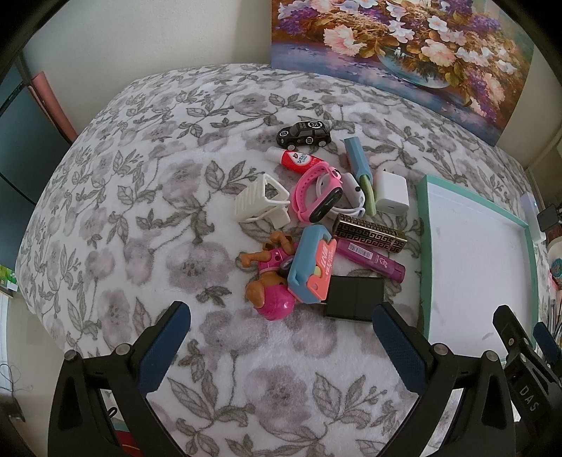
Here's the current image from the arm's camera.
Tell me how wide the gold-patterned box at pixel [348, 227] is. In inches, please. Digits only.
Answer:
0.9
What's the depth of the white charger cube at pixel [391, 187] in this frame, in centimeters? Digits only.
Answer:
21.6
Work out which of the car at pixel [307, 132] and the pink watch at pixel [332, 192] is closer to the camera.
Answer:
pink watch
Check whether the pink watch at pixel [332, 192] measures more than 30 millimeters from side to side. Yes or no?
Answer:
yes
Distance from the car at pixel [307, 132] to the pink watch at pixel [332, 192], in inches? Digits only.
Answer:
4.4
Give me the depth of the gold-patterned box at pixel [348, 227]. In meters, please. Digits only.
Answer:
0.202
